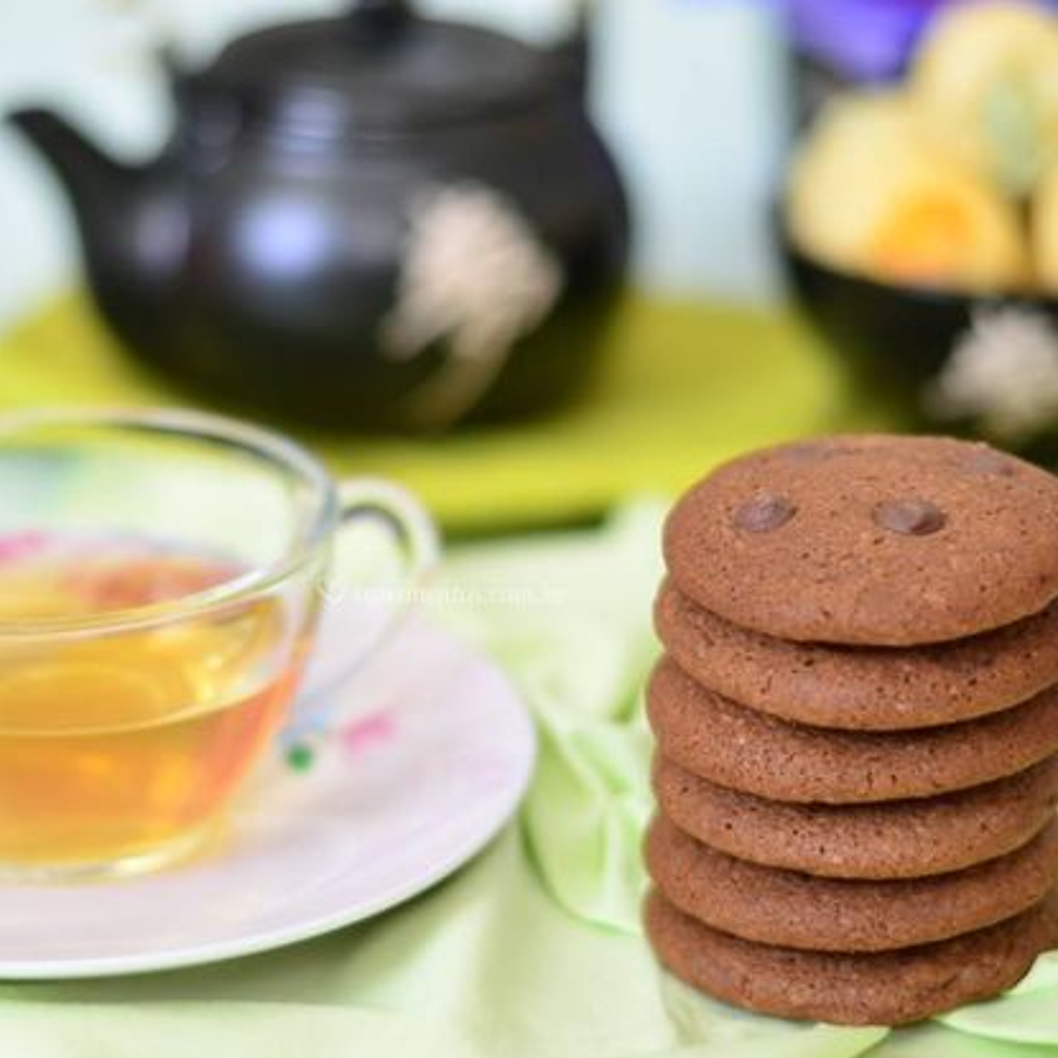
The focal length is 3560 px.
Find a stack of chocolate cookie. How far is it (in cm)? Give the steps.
Pixel: (865, 727)
Opposite edges: (829, 1018), (901, 437)
Apparent size = √((901 - 829)² + (1018 - 437)²) = 585 px
Physical size ≈ 9.4 cm
Distance from the camera = focal length · physical size / apparent size = 3560 · 9.4 / 585 = 57.2 cm
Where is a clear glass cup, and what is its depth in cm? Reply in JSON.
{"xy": [72, 620], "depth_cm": 59.9}
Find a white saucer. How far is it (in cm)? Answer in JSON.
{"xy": [223, 903], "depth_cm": 61.3}
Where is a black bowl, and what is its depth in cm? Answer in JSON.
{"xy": [1021, 347], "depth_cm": 78.2}
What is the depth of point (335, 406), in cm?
83.5
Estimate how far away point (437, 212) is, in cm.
81.0
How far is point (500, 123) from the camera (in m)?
0.823
